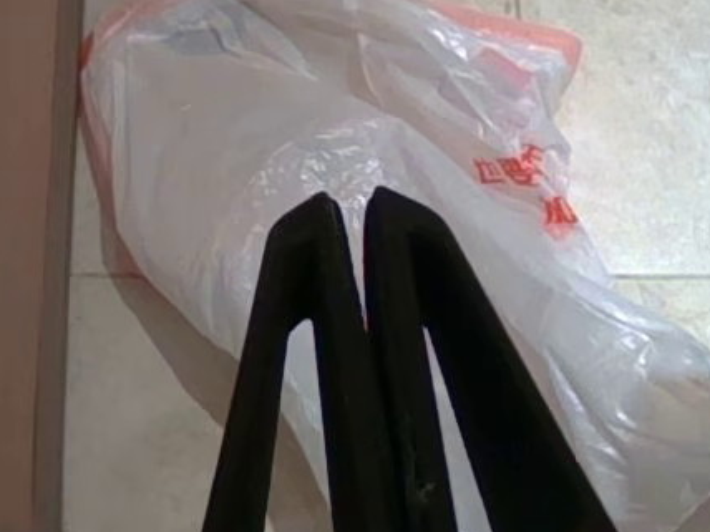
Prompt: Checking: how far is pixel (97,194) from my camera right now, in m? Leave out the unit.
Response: 0.681

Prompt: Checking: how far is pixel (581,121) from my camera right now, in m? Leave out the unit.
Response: 0.755

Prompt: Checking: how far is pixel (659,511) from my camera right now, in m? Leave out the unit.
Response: 0.509

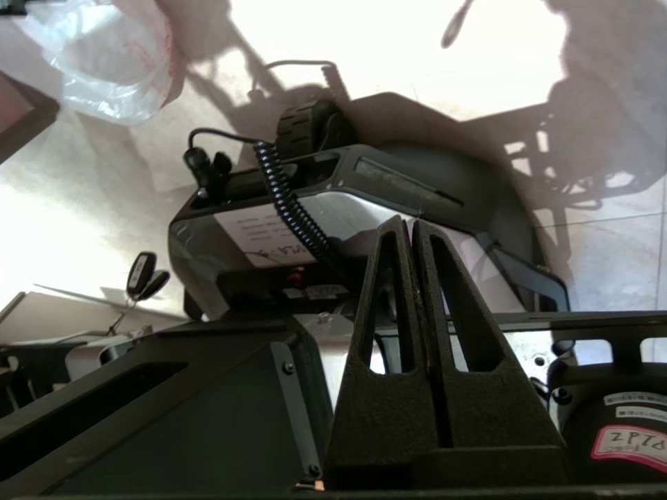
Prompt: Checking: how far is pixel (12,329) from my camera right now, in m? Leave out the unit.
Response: 1.248

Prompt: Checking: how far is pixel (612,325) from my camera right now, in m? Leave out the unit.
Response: 0.249

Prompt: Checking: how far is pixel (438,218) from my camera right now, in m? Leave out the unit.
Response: 0.442

